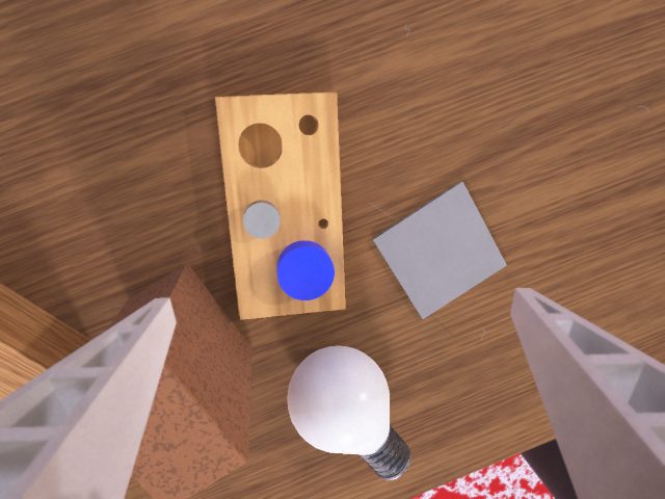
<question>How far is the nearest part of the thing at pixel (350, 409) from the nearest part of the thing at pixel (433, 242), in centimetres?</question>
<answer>4.2 cm</answer>
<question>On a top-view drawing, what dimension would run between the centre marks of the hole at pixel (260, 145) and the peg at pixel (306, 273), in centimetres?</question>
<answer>7.0 cm</answer>
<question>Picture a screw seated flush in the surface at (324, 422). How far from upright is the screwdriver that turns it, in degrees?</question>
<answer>24°</answer>
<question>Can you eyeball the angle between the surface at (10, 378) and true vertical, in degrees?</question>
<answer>90°</answer>
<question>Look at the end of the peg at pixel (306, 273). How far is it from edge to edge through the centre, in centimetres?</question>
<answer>3.1 cm</answer>
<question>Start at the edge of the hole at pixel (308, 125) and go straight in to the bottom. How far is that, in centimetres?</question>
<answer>1.0 cm</answer>
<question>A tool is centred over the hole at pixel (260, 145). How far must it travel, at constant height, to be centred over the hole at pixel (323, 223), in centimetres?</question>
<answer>5.3 cm</answer>
